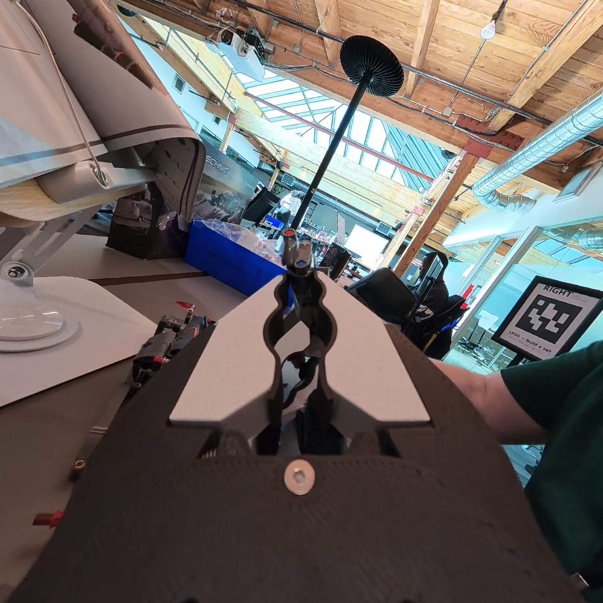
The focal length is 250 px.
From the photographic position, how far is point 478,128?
11.388 feet

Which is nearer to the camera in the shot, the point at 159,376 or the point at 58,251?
the point at 159,376

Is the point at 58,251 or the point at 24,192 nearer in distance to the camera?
the point at 24,192

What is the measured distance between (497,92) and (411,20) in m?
1.374

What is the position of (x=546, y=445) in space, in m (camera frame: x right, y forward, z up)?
(0.322, 0.332, -0.189)

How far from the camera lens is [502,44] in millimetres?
2608

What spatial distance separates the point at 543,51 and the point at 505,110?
0.646 metres

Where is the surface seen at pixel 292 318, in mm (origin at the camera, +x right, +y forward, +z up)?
(-10, 261, -18)

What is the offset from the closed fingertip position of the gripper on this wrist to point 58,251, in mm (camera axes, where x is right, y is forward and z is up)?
(-372, 236, 62)

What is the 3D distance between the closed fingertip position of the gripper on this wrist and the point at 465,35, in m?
4.190

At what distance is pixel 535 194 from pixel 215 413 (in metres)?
5.447

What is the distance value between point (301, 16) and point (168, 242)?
4.629 metres

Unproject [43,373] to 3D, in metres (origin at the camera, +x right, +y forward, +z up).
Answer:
(-0.214, 0.210, -0.059)

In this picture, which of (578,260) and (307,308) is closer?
(307,308)

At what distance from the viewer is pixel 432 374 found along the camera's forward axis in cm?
7.5

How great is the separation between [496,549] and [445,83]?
4.276 m

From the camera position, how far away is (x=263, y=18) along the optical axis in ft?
11.675

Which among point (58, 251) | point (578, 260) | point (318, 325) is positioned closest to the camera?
point (318, 325)

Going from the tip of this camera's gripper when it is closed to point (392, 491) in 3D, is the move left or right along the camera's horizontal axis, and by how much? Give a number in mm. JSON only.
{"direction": "right", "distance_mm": 17}

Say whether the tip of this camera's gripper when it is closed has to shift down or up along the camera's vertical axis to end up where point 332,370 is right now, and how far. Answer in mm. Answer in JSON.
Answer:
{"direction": "down", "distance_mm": 36}

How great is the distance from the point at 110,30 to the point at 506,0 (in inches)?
144.84

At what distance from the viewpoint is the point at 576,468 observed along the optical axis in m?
0.280

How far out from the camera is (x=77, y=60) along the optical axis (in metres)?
0.147

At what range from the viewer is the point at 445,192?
12.317ft

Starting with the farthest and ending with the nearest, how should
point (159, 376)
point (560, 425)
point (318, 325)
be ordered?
1. point (560, 425)
2. point (318, 325)
3. point (159, 376)

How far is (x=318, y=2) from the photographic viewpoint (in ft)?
9.301

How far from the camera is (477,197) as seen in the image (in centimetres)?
409.2
